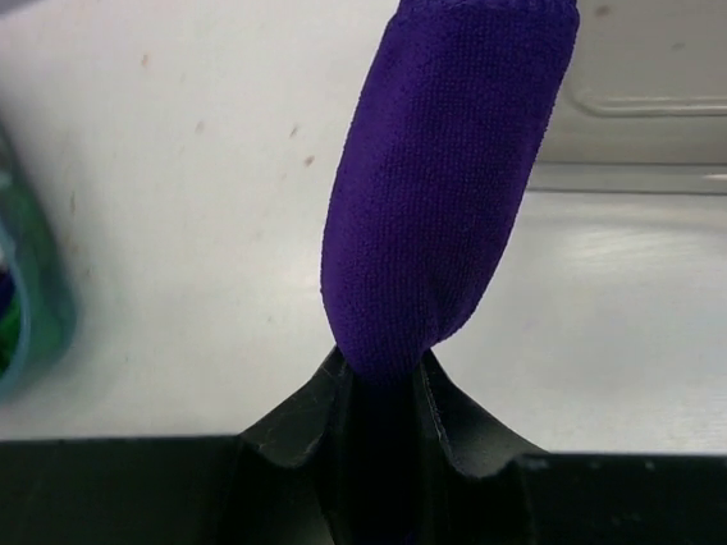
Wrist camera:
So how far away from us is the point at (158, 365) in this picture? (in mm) 443
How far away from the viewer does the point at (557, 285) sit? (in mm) 311
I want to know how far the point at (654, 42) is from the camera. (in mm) 289
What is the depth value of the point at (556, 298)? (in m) 0.312
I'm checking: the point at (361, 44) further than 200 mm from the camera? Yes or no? Yes.
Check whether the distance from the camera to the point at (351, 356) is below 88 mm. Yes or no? No.
